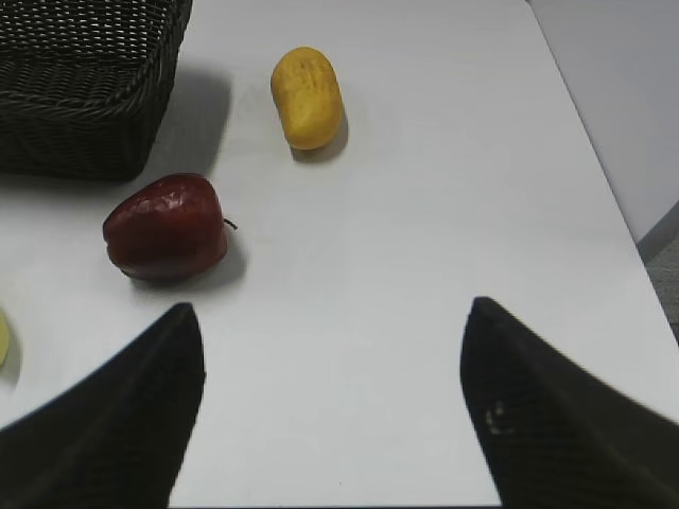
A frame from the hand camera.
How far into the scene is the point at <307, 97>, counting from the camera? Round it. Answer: 44 cm.
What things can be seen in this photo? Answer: Dark woven basket, dark red fruit, orange-yellow oval fruit, part of a yellow object, white table, black gripper fingers
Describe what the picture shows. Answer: A black gripper is held over a white table with a dark red fruit, an orange-yellow oval fruit, a dark woven basket and part of a yellow object at the left edge.
